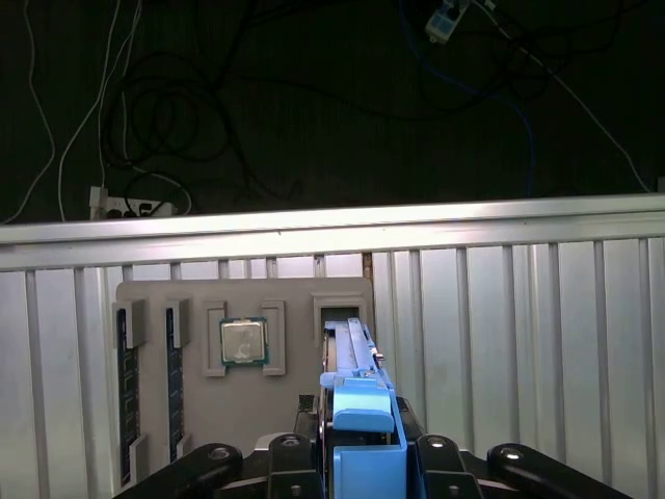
[request] The grey tray — depth?
[A] 16.7 cm [B] 33.3 cm
[reply] [B]
[request] What width must the gripper clear to close on the square chip?
[A] 1.8 cm [B] 3.6 cm
[reply] [B]
[request] How far is the ribbed metal table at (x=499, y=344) away from the square chip at (x=241, y=341)?
[A] 46.1 cm [B] 98.2 cm [C] 21.6 cm
[reply] [C]
[request] please estimate depth for the ribbed metal table
[A] 35.1 cm [B] 16.7 cm
[reply] [A]
